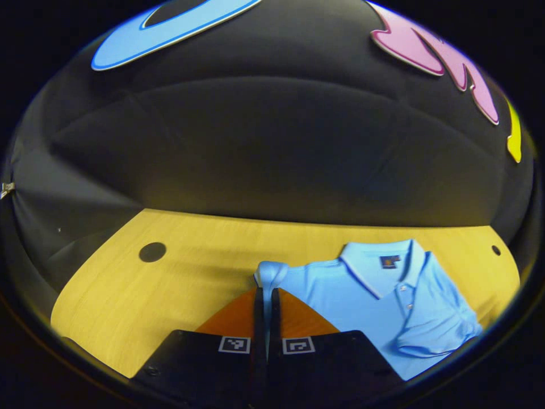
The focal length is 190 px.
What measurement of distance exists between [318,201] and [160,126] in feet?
0.82

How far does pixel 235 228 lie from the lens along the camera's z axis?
0.31m

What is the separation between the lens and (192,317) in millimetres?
161

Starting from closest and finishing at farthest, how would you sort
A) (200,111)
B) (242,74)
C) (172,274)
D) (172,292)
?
(242,74)
(200,111)
(172,292)
(172,274)

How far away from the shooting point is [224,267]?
0.24m

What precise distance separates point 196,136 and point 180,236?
19.6 centimetres

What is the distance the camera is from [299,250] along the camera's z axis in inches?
10.79

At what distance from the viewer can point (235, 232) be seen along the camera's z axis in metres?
0.30

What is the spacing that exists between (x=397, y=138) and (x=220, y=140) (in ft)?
0.70

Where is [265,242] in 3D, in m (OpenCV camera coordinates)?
(-0.010, 0.068, 0.286)

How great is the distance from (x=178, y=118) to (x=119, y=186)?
0.23 meters

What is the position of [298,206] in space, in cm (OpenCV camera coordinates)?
(3.9, 0.3, 27.7)

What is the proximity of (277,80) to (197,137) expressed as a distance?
0.12m

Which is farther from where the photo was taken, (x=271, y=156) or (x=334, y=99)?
(x=271, y=156)

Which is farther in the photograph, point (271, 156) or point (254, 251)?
point (254, 251)

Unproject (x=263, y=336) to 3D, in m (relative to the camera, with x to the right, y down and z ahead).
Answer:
(-0.005, 0.075, 0.070)

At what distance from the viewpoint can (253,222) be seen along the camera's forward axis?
317mm

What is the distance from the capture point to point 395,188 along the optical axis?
0.739 ft

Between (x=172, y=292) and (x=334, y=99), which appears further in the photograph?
(x=172, y=292)

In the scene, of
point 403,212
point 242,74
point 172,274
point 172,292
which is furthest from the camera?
point 403,212

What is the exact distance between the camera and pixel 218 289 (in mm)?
209

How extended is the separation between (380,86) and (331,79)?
57mm

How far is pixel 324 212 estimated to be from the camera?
283 mm
